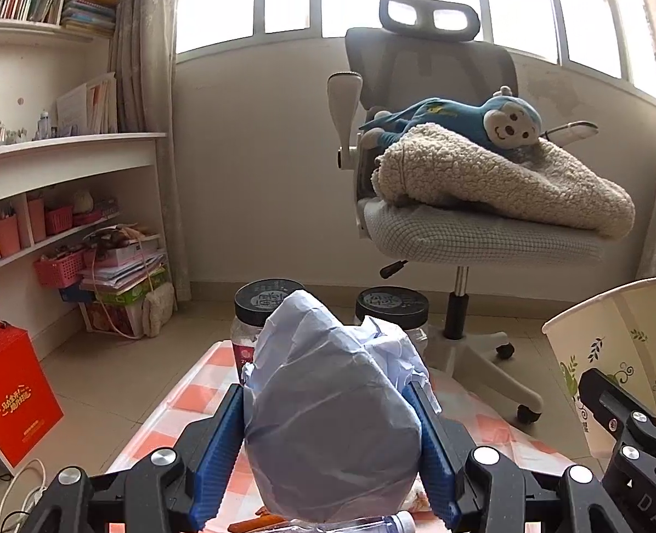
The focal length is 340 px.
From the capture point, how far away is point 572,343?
5.32 inches

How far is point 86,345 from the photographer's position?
1.07 m

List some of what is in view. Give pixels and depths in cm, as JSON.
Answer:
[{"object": "office chair", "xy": [458, 219], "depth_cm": 47.8}]

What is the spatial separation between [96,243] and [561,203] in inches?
52.77

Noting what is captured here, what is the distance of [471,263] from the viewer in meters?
0.47

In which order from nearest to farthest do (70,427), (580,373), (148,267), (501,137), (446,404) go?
(580,373)
(446,404)
(501,137)
(70,427)
(148,267)

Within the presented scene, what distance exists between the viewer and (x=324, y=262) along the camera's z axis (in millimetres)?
1320

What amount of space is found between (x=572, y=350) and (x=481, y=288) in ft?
4.03

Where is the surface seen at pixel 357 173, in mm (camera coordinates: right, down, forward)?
(75, -236, 834)

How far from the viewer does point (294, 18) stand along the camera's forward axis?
1062 mm

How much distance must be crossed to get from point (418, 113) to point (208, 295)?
3.744 ft

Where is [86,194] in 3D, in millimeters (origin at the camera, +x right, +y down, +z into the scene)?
(-900, -300, 1018)

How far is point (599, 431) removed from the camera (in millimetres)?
119

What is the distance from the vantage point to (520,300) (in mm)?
1231

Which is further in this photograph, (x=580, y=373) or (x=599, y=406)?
(x=580, y=373)

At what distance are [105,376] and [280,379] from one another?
43.98 inches

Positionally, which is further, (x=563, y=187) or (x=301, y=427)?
(x=563, y=187)

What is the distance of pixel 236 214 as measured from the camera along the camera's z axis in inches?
51.03
